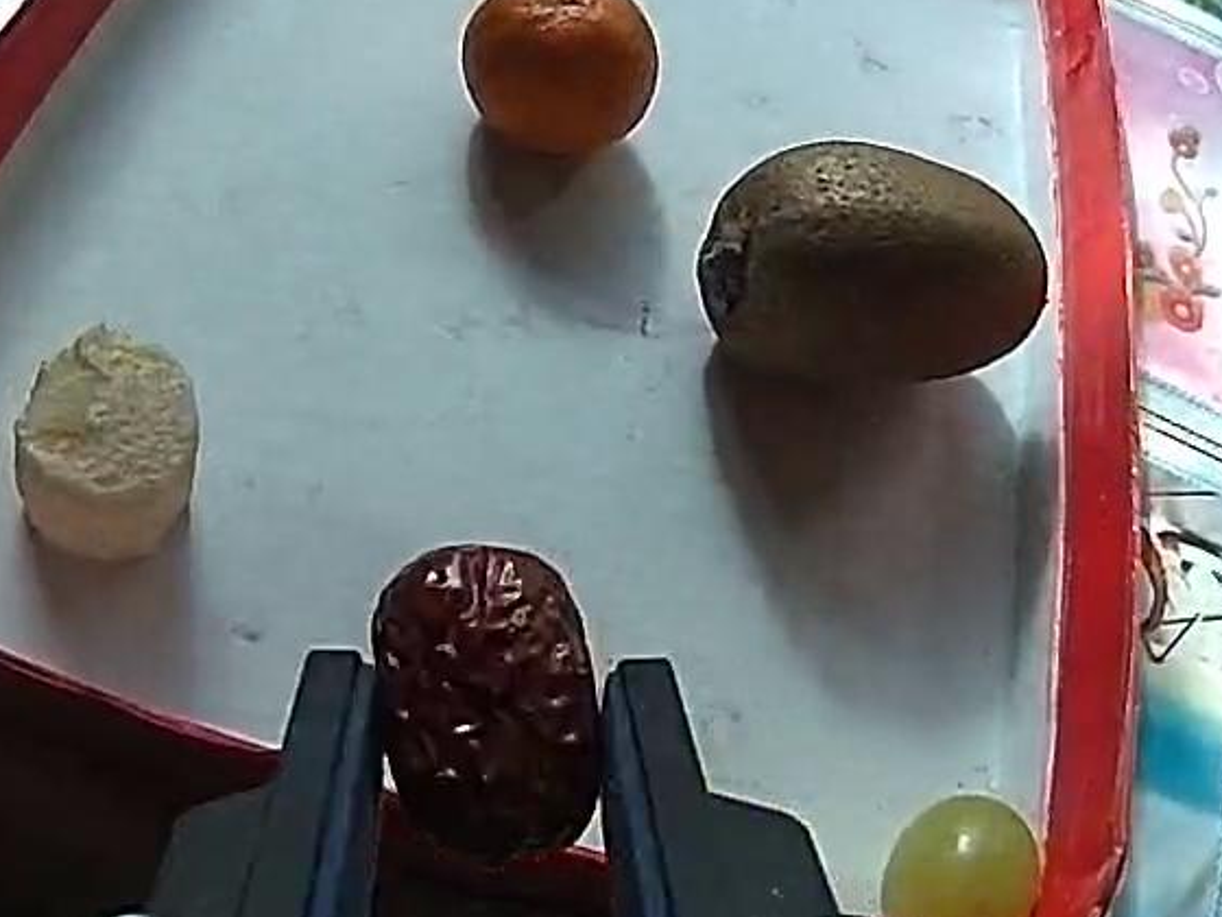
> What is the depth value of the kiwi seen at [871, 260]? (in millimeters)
203 millimeters
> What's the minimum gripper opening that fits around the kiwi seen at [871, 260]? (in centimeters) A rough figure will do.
4 centimeters
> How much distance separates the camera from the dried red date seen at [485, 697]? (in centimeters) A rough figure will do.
11 centimeters
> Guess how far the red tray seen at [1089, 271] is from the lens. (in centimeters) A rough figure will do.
24 centimeters
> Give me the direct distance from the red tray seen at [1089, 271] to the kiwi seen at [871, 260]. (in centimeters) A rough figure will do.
7 centimeters
